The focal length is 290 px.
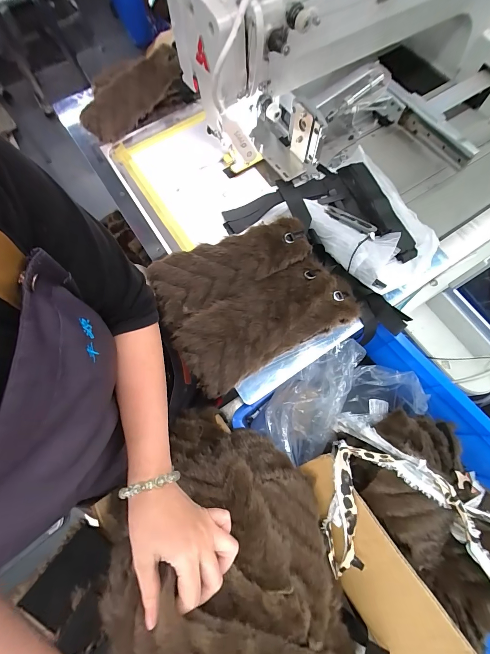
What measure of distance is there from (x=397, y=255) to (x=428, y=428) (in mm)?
340

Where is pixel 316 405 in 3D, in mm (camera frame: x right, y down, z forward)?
(133, 147, 536)

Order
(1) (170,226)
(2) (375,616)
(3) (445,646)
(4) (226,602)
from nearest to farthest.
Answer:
(4) (226,602) → (3) (445,646) → (2) (375,616) → (1) (170,226)

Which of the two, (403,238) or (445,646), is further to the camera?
(403,238)

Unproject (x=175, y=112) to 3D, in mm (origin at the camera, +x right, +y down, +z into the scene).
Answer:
(-165, -508, 679)

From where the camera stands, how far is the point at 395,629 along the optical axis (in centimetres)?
38.8

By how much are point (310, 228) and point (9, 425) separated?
48.5 centimetres

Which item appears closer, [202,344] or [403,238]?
[202,344]

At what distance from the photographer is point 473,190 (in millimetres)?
599

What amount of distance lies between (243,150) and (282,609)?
649mm

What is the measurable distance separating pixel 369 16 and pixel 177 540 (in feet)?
2.47

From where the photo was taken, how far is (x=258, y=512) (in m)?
0.35

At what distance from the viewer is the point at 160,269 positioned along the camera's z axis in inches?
18.50

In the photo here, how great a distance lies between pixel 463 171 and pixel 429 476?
604 mm

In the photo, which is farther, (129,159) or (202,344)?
(129,159)

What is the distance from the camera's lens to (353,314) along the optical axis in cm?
47.2

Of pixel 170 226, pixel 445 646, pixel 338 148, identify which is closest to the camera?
pixel 445 646

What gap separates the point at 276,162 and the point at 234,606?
0.68 metres

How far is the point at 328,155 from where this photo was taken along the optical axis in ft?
2.06

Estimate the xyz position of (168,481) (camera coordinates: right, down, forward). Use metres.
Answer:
(-0.079, 0.161, 0.300)

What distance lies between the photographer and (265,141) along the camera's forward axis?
58.1cm

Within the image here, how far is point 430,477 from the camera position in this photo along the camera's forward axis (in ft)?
1.32

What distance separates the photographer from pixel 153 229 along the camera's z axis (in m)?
0.57
